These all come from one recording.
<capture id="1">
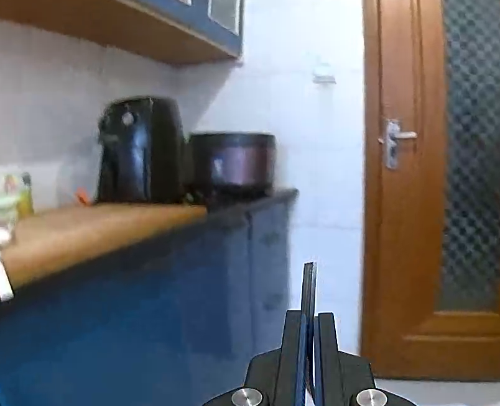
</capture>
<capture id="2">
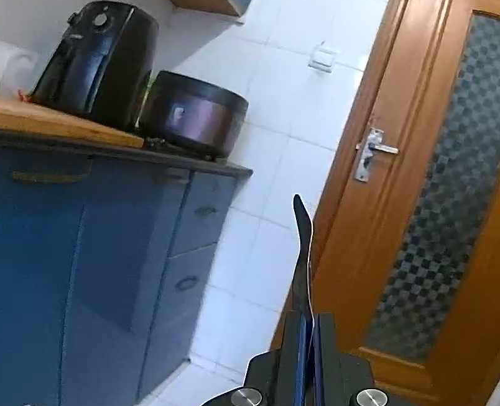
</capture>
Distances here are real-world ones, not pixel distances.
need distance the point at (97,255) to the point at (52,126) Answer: The 3D distance between the point at (97,255) and the point at (52,126) comes to 0.30 m.
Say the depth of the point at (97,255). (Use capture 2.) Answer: From the look of it, the point at (97,255) is 0.68 m from the camera.
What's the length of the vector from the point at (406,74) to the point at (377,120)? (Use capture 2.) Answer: The actual distance between the point at (406,74) and the point at (377,120) is close to 0.19 m.
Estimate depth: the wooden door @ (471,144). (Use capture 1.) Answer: The wooden door @ (471,144) is at a depth of 1.20 m.
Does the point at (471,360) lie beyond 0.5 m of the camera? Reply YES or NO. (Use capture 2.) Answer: YES
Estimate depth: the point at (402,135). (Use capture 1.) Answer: From where the picture was taken, the point at (402,135) is about 1.27 m away.
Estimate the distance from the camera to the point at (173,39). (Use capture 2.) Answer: The depth of the point at (173,39) is 1.40 m.
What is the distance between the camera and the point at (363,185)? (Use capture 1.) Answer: From where the picture was taken, the point at (363,185) is about 1.38 m away.
